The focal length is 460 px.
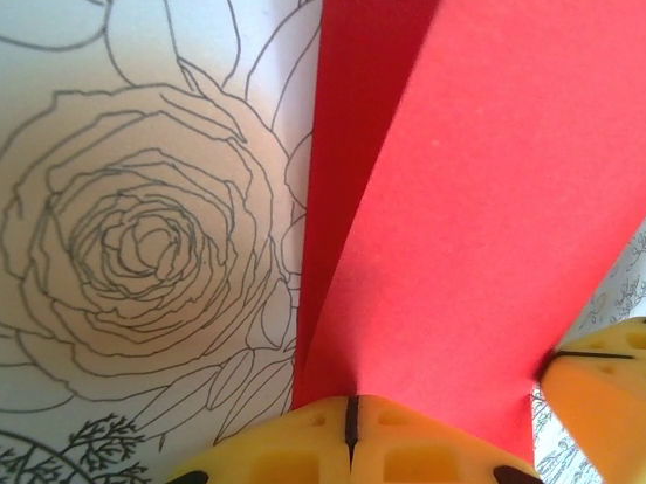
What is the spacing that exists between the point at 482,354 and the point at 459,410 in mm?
18

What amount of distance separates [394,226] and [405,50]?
2.8 centimetres

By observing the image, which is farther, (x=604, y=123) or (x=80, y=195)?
(x=604, y=123)

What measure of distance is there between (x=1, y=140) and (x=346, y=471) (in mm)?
57

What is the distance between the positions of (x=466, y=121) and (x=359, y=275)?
0.03m

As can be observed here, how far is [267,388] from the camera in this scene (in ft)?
0.26

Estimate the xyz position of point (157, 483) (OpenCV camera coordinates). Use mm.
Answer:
(-26, 37, 70)

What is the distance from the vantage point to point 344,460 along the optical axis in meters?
0.07

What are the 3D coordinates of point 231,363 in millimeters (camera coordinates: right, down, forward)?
(-14, 19, 71)

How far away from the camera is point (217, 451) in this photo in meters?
0.07

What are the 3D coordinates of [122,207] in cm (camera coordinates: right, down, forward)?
(-2.4, -0.4, 5.4)

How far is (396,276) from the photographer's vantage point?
8.4cm

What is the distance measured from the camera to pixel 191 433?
0.232 ft

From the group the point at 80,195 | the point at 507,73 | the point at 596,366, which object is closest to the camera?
the point at 80,195

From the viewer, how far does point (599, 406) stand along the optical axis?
121mm

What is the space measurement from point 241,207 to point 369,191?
21 millimetres

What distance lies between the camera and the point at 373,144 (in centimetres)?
6.9

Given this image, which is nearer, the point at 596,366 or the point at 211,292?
the point at 211,292

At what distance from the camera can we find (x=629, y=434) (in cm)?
11.3

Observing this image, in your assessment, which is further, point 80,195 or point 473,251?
point 473,251

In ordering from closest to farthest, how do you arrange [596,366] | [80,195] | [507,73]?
1. [80,195]
2. [507,73]
3. [596,366]

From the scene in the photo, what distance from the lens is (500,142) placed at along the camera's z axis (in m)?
0.08

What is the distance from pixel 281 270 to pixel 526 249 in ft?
0.21
